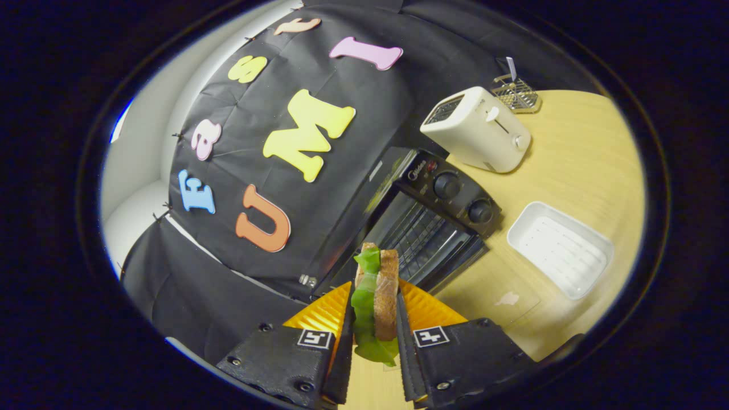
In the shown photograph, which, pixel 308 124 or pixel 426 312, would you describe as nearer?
pixel 426 312

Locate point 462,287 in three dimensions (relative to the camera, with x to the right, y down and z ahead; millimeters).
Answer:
(171, 158, 263)

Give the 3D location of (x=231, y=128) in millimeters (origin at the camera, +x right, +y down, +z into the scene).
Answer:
(-645, -440, 614)

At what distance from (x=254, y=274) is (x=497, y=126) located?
128.2cm

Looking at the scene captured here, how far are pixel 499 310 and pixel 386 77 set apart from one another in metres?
0.797

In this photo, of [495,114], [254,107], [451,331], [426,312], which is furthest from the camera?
[254,107]

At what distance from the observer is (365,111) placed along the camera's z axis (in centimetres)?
57.4

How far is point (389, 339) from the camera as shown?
87 millimetres

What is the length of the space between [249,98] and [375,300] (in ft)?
3.147

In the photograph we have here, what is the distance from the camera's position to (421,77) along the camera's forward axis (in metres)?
0.489

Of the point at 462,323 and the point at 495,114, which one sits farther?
the point at 495,114

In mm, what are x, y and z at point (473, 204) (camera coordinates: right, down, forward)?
(147, -7, 220)

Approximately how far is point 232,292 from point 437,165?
3.231ft

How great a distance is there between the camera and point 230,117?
1.932ft

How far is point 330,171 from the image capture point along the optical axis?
67.4cm

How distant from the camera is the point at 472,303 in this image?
0.221 m

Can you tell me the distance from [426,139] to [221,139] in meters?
0.948

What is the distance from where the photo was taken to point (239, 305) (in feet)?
1.987

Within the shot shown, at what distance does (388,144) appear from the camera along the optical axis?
2.009ft

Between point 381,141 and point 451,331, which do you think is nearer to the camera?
point 451,331

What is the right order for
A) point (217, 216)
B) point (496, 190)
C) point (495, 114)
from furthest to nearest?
point (217, 216), point (496, 190), point (495, 114)

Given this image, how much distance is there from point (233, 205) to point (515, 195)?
1064 mm

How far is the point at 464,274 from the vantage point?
0.279 meters
